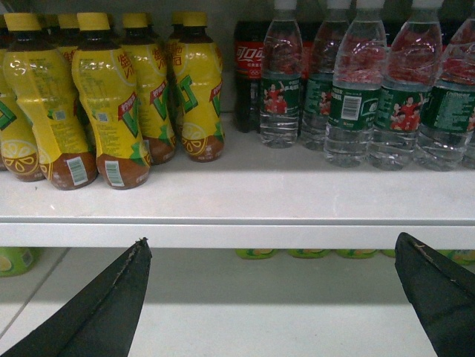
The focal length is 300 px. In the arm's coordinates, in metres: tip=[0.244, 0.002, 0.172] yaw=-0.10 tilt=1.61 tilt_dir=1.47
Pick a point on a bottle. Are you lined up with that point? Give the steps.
Bottle: pixel (360, 62)
Where the gripper would land if it went straight down: below the picture
Gap right in the picture ≈ 0.144 m
Gap up in the picture ≈ 0.329 m
Picture right, in the arm's axes = (cos(yaw), sin(yaw)) = (cos(-0.10), sin(-0.10)) = (0.995, -0.100)
Picture up, in the arm's axes = (-sin(yaw), cos(yaw)) = (0.100, 0.995)
Move = gap right * picture right + gap up * picture up = 0.144 * (0.995, -0.100) + 0.329 * (0.100, 0.995) = (0.176, 0.313) m
New position = tip + move = (0.244, 0.002) + (0.176, 0.313) = (0.420, 0.315) m
Length of the move = sqrt(0.176^2 + 0.313^2) = 0.359 m
Lined up (within 0.02 m)? 0.359 >= 0.02, so no
